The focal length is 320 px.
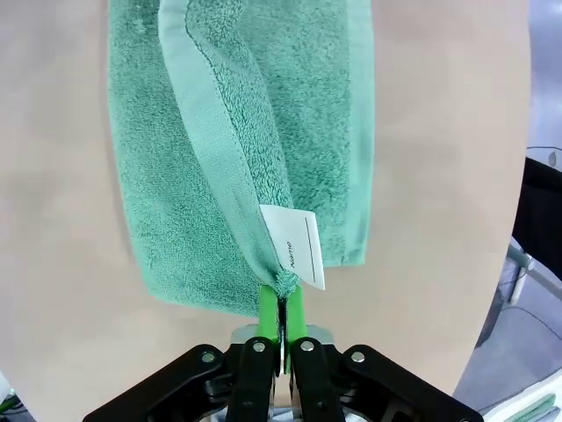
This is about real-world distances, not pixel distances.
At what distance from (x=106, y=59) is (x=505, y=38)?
1.027 feet

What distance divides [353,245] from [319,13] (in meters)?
0.165

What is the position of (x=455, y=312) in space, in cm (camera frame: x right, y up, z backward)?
(17.5, -9.7, -28.1)

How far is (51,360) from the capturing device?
0.250 meters

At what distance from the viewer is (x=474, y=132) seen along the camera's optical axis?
0.720 feet

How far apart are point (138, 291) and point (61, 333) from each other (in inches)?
4.38

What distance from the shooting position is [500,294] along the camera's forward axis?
921mm

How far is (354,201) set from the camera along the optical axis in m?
0.221

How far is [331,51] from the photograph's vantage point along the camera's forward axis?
0.603 feet

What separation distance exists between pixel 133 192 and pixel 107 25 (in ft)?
0.389

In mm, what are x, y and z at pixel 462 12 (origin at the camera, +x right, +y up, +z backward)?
(142, 161, -185)

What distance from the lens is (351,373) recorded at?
9.0 centimetres

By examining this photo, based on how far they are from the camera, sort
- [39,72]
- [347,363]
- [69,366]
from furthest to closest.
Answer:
[69,366]
[39,72]
[347,363]

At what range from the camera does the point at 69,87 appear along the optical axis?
0.573ft

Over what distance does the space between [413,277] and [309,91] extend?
17.5 cm

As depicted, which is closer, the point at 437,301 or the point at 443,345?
the point at 437,301

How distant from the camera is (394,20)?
0.185 meters

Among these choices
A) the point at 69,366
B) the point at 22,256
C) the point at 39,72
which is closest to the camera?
the point at 39,72

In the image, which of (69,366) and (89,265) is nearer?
(89,265)

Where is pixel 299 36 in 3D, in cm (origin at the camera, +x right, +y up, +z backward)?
(1.0, 11.3, -17.8)

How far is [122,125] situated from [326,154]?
0.439 ft

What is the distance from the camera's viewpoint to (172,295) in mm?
225

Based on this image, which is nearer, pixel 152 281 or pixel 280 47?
pixel 280 47
